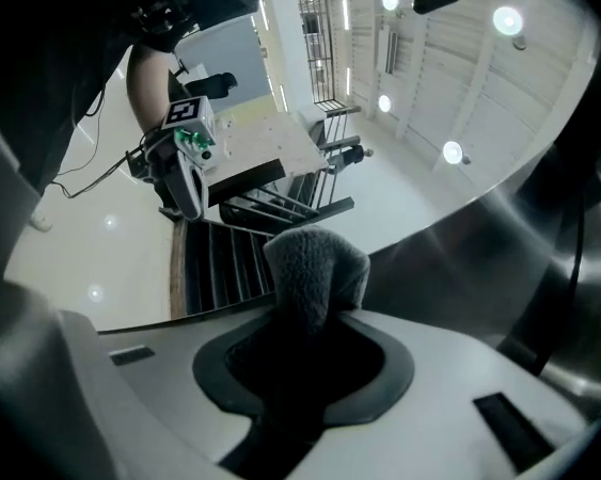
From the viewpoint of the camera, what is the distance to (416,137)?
357.8cm

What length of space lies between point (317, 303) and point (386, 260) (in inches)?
3.14

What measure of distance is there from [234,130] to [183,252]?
2.127 m

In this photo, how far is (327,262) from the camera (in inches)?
3.47

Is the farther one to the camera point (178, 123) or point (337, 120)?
point (337, 120)

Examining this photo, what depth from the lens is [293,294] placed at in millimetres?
86

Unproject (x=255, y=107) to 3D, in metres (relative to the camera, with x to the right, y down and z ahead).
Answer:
(-1.089, -3.103, 2.996)

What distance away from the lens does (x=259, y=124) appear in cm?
217.5

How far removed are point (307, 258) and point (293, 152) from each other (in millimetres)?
2005

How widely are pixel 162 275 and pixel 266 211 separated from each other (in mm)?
1437

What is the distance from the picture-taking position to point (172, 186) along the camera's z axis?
7.11 inches

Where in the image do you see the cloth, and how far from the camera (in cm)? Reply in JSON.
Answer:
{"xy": [314, 271], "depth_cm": 8.6}

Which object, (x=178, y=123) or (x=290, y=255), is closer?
(x=290, y=255)

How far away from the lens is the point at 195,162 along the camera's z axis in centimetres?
22.5

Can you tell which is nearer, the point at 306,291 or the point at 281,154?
the point at 306,291

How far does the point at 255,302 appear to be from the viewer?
0.135 meters

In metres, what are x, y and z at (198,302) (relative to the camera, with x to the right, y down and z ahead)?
(-0.874, 0.548, 1.222)

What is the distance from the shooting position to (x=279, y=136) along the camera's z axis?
1956 millimetres
